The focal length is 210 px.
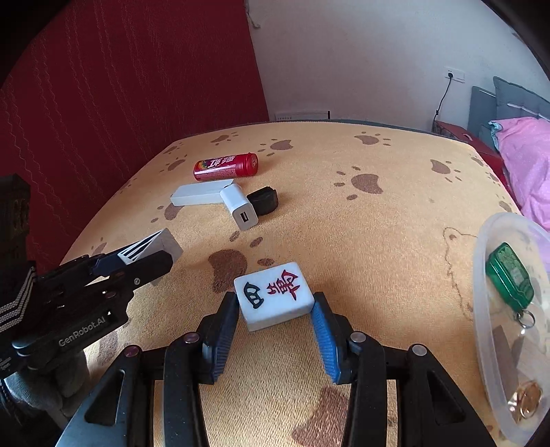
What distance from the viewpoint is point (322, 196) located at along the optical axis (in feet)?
0.729

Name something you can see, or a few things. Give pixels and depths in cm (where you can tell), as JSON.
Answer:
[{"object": "white mahjong tile", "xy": [273, 296], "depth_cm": 11.1}, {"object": "green key fob", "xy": [509, 279]}, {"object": "clear plastic container", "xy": [495, 344]}]

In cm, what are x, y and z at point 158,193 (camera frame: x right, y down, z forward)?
(-19.7, -8.3, 31.0)

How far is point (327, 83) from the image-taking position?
1.110m

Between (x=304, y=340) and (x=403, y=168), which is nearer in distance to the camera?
(x=304, y=340)

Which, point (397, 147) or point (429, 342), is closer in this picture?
point (429, 342)

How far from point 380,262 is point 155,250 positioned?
18.0 cm

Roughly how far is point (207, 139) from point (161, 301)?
41.2 centimetres

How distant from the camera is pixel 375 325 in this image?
12.7 cm

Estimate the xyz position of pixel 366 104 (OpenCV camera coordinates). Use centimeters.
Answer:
(61.7, -94.5, 113.4)

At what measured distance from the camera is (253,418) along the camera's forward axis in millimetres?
99

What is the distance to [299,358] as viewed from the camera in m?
0.123

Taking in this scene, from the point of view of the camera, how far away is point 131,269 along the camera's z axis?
121mm

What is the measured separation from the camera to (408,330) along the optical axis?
118mm

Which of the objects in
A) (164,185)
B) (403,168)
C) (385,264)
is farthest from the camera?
(164,185)

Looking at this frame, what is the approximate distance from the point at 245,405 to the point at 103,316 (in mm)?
101

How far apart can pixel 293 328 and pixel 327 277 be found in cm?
4.7

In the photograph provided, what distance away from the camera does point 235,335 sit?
14.1 cm
